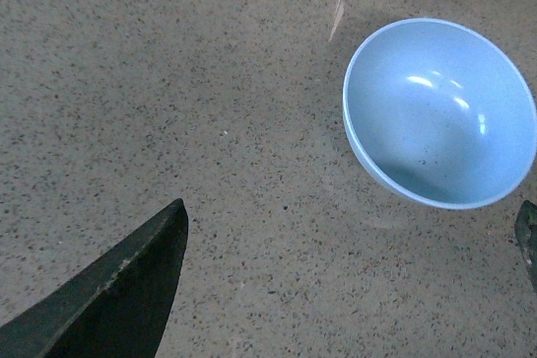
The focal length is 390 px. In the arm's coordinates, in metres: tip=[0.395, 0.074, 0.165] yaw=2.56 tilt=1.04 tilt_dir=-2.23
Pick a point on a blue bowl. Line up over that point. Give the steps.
Blue bowl: at (441, 121)
Spot straight below the gripper: (283, 295)
Error right in the picture ~ 0.117 m
Error up in the picture ~ 0.128 m
Picture right, in the arm's axes = (cos(yaw), sin(yaw)) = (cos(2.56), sin(2.56)) = (-0.836, 0.549)
Picture up, in the arm's axes = (-sin(yaw), cos(yaw)) = (-0.549, -0.836)
Move = error right * picture right + error up * picture up = 0.117 * (-0.836, 0.549) + 0.128 * (-0.549, -0.836) = (-0.168, -0.043) m
New position = tip + move = (0.395, 0.074) + (-0.168, -0.043) = (0.227, 0.031) m
Distance to move = sqrt((-0.168)**2 + (-0.043)**2) = 0.173 m
Lined up to begin with (within 0.02 m)? 0.173 >= 0.02, so no
